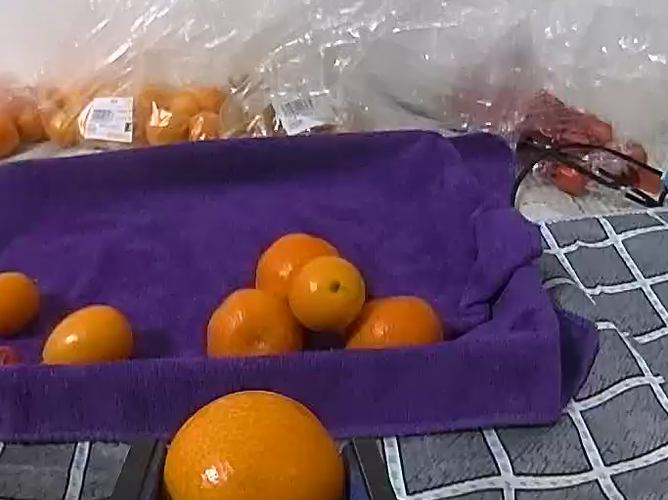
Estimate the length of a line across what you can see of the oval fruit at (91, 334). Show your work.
Physical size ≈ 3.9 cm
Opposite edges: (46, 338), (132, 331)
Apparent size = √((132 - 46)² + (338 - 331)²) = 86 px
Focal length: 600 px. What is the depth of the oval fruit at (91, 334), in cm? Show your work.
Distance = focal length · physical size / apparent size = 600 · 3.9 / 86 = 27.2 cm
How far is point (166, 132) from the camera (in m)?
0.447
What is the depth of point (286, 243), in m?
0.275
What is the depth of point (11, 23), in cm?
51.9
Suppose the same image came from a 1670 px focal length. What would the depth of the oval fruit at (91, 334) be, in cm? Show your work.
Distance = focal length · physical size / apparent size = 1670 · 3.9 / 86 = 75.7 cm
